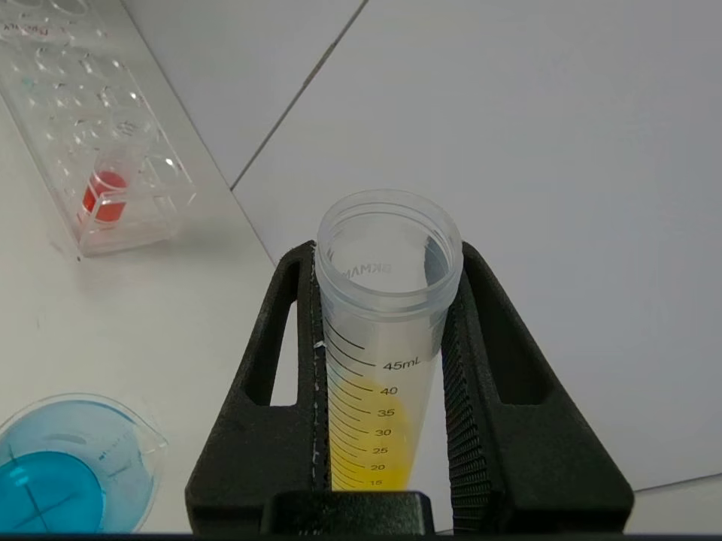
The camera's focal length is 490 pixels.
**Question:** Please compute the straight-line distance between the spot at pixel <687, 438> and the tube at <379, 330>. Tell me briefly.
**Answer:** The distance is about 29.6 cm.

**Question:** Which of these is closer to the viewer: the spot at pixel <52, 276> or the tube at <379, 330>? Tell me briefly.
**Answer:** Pretty sure it's the tube at <379, 330>.

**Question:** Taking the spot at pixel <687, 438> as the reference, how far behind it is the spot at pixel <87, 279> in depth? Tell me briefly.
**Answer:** Roughly 6.7 cm.

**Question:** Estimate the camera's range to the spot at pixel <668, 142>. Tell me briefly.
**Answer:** Estimated at 28.4 cm.

